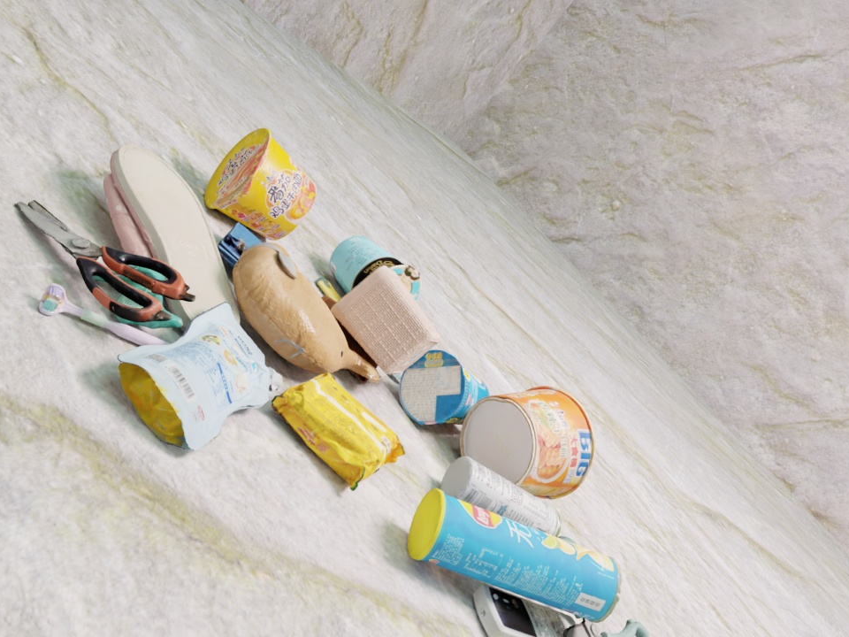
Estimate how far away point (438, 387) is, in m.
1.04
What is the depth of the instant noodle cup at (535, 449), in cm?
104.4
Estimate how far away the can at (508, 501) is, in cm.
95.5
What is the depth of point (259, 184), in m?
1.11
